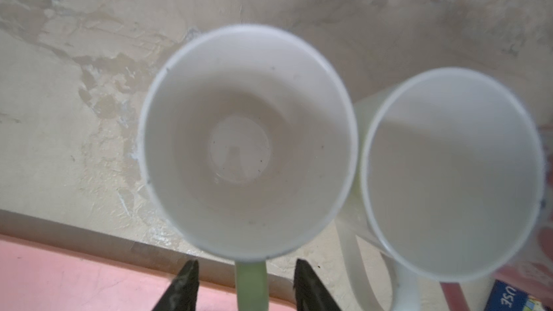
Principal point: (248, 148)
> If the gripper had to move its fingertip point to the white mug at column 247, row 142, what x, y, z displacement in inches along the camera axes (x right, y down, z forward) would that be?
(0.1, -2.2, 3.6)
